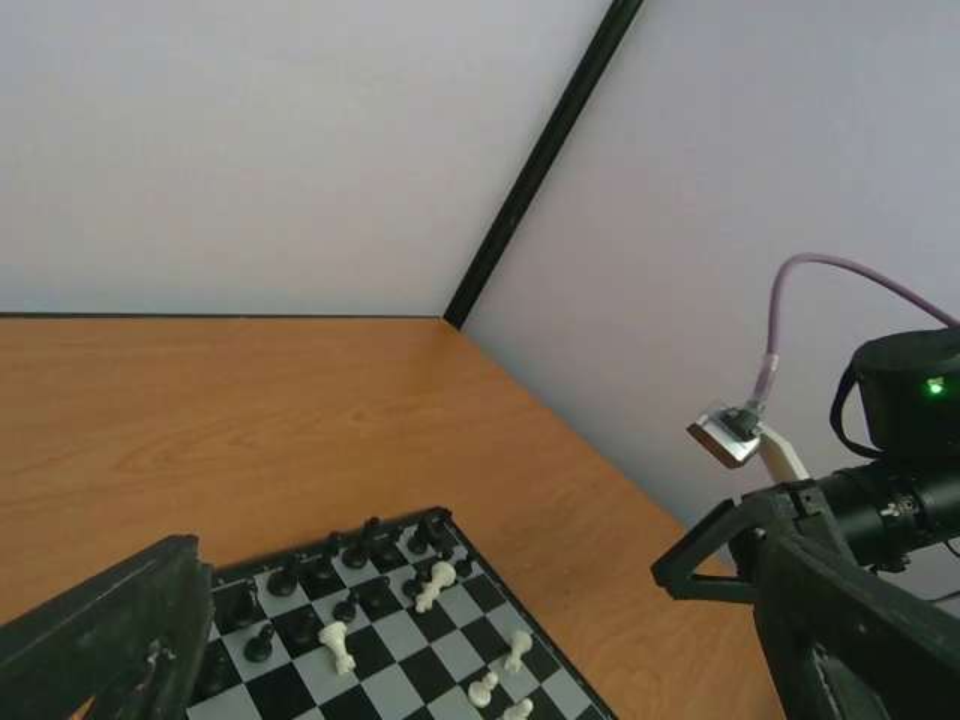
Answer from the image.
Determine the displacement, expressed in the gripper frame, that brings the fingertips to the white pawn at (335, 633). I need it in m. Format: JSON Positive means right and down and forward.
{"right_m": -0.093, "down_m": 0.241, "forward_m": 0.191}
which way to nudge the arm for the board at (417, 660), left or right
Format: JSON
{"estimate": "left"}
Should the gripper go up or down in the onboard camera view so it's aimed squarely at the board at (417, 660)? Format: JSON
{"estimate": "down"}
